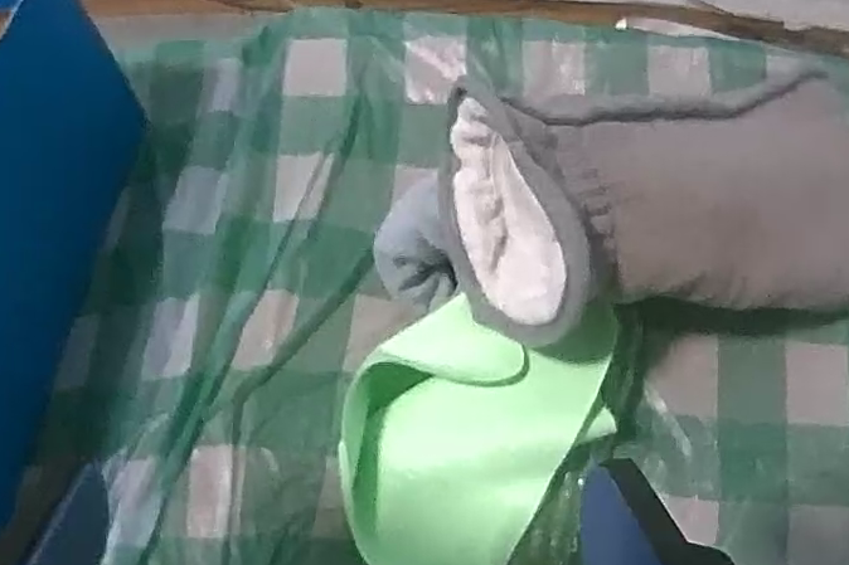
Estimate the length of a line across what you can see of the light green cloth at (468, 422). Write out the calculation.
True size ≈ 7.7 cm
Endpoints: (372, 352), (551, 483)
Apparent size = √((551 − 372)² + (483 − 352)²) = 222 px
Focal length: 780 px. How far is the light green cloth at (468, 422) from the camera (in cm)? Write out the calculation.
Distance from the camera = focal length × true size / apparent size = 780 × 7.7 / 222 = 27.1 cm
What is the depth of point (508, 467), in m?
0.253
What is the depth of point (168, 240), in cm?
33.0
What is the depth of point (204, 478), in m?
0.274
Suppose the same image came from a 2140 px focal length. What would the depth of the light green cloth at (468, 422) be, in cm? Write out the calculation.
Distance from the camera = focal length × true size / apparent size = 2140 × 7.7 / 222 = 74.2 cm
